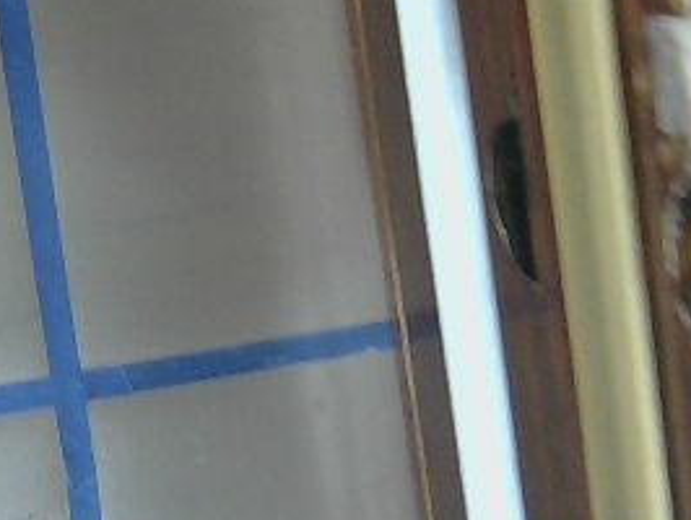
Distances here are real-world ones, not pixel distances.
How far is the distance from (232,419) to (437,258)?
17.6cm

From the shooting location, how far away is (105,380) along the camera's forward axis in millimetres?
391

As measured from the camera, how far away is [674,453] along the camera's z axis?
245 mm

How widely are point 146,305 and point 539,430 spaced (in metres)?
0.146

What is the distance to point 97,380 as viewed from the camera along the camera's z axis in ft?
1.279

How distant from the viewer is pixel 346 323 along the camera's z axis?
0.412 meters

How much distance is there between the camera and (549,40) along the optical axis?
249 millimetres

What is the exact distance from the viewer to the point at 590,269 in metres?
0.252

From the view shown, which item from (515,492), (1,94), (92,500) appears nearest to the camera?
(515,492)

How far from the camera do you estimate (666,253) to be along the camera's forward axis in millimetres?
231

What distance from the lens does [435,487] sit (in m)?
0.415

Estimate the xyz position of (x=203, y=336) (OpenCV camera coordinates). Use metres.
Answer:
(-0.046, 0.025, 0.398)

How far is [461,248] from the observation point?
24.5 cm

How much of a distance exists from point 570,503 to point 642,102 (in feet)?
0.337

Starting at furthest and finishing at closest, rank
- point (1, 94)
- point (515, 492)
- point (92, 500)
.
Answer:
point (92, 500), point (1, 94), point (515, 492)

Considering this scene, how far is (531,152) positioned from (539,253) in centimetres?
2.3

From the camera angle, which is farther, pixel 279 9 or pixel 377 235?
pixel 377 235

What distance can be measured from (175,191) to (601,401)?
0.564ft

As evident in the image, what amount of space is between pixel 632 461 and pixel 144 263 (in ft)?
0.600

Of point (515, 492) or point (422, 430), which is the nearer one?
point (515, 492)

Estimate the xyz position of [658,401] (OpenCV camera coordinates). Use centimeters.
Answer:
(5.9, 2.6, 24.5)

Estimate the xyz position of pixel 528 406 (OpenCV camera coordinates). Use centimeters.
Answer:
(4.2, 3.4, 30.0)
